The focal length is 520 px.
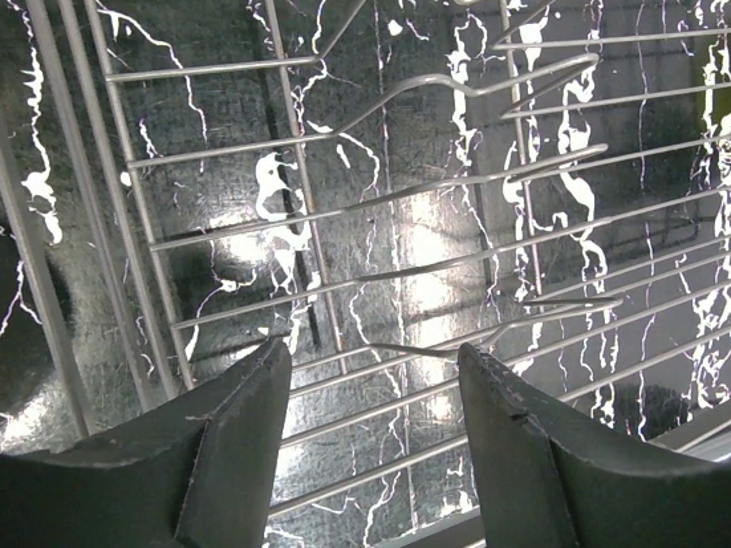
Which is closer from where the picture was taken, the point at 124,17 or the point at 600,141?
the point at 124,17

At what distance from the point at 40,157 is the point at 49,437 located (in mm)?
108

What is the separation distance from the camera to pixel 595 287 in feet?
1.005

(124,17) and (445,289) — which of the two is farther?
(445,289)

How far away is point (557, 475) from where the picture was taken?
0.072m

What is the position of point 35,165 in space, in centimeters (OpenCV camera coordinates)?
(-12.2, -4.0, 19.4)

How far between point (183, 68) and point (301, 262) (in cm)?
9.2

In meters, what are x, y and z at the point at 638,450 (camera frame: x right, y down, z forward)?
(0.041, 0.027, 0.076)

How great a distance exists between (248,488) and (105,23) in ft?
0.596

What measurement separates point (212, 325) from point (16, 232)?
3.13 inches

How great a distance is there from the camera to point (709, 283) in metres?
0.346

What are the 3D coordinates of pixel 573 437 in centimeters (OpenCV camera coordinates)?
(3.4, 2.7, 8.2)

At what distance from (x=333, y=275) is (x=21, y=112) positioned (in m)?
0.135

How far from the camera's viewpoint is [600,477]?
0.059 meters

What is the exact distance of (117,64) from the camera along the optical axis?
0.201 meters

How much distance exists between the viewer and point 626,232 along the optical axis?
12.27 inches

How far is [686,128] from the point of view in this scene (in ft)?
1.058

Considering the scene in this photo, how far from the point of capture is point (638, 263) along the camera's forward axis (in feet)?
1.040

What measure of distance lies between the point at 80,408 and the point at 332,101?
0.166 meters

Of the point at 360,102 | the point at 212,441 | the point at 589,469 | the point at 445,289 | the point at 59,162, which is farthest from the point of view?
the point at 445,289

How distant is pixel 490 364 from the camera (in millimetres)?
126

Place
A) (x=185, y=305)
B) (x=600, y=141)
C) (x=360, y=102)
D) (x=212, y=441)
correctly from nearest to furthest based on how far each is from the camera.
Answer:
1. (x=212, y=441)
2. (x=185, y=305)
3. (x=360, y=102)
4. (x=600, y=141)

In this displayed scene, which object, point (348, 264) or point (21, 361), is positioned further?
point (348, 264)
